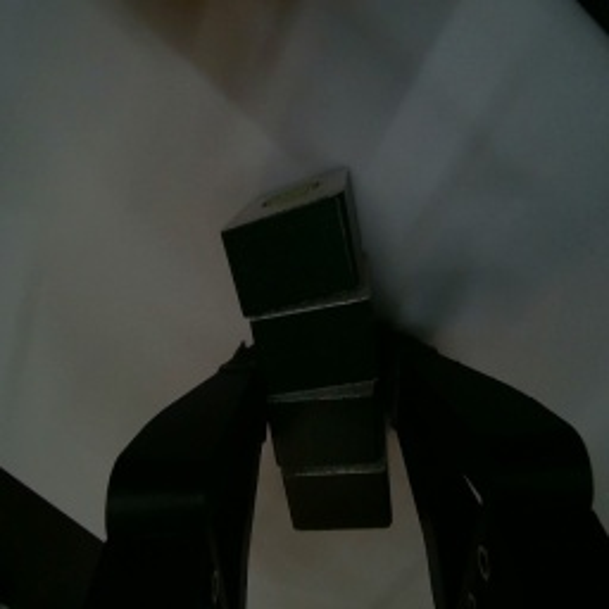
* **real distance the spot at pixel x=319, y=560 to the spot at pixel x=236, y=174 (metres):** 0.146
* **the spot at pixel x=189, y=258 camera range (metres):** 0.153
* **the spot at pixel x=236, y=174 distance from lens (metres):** 0.139
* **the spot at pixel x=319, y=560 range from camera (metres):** 0.188
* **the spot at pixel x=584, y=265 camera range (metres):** 0.127
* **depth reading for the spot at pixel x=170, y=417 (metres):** 0.086
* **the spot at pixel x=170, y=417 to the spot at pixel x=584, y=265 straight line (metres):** 0.137
